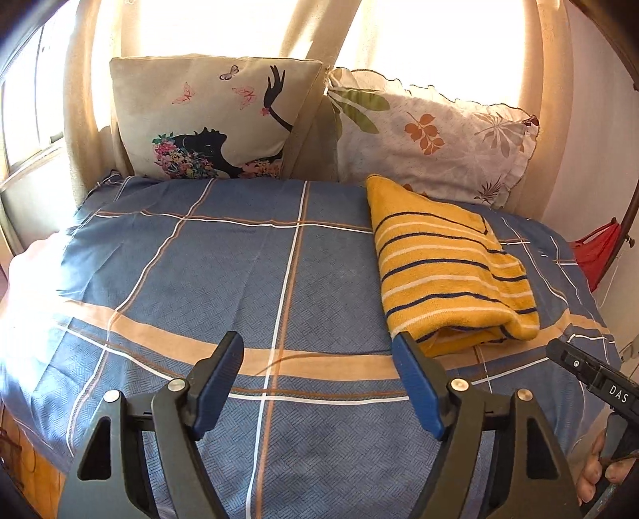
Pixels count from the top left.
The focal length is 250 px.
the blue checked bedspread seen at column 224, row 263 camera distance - 0.277 metres
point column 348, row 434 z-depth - 0.153 metres
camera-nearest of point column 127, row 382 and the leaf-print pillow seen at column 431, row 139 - point column 127, row 382
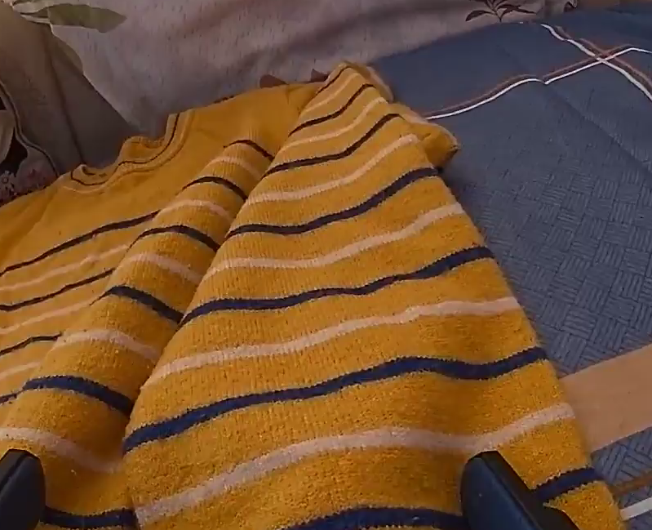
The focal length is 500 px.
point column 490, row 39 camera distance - 0.353 metres
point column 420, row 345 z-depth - 0.135 metres
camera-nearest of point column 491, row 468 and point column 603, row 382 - point column 491, row 468
